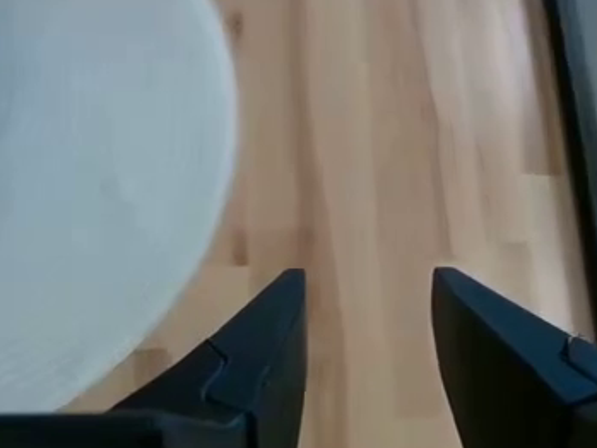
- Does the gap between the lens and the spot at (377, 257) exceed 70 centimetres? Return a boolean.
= false
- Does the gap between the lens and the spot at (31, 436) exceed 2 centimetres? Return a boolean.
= true
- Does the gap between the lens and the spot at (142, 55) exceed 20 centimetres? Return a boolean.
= true
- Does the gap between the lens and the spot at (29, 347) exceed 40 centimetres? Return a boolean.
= false
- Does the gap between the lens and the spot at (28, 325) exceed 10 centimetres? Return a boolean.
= true
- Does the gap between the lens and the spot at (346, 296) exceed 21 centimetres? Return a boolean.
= true
